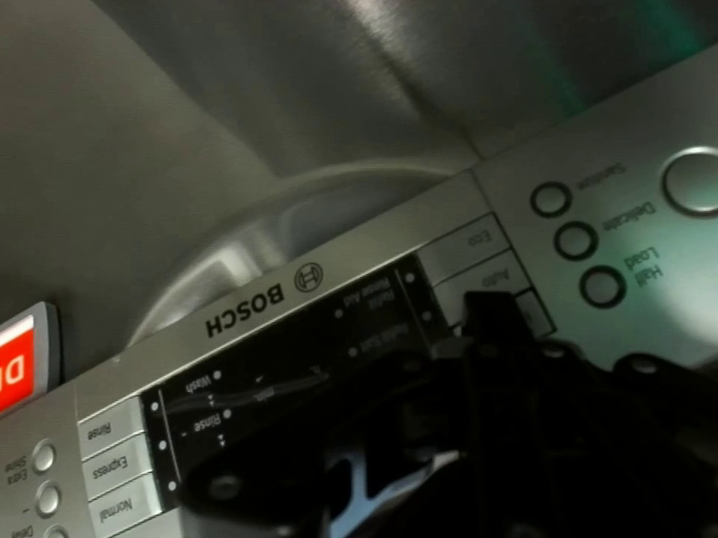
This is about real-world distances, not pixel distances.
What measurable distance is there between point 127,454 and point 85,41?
29.6 cm

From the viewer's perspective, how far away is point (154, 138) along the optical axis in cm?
30.5

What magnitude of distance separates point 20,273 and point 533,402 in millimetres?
294

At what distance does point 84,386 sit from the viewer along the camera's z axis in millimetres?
228

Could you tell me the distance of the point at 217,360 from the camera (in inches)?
8.16

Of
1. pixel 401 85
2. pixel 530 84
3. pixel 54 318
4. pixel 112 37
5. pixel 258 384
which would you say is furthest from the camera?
pixel 112 37

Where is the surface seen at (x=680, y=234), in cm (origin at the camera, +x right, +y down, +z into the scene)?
(9.7, -1.1, 16.2)

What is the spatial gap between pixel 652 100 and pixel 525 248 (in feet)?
0.215

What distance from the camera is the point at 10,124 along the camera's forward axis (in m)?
0.374

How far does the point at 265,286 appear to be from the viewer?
0.208m

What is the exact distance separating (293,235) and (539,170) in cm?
10.6

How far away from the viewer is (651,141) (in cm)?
17.4

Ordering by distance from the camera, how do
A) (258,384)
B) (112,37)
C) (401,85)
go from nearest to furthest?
(258,384), (401,85), (112,37)

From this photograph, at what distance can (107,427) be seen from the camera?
0.708 feet

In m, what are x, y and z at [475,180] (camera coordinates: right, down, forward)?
(0.041, -0.031, 0.191)

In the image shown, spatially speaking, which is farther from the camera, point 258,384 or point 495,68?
point 495,68

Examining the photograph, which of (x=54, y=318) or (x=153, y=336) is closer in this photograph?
(x=153, y=336)

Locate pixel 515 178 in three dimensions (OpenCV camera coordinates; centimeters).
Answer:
(5.3, -3.1, 18.6)

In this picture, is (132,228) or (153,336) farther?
(132,228)

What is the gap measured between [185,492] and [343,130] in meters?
0.194

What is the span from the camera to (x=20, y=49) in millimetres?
413

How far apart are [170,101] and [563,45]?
0.684ft

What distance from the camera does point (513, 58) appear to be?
0.227 meters
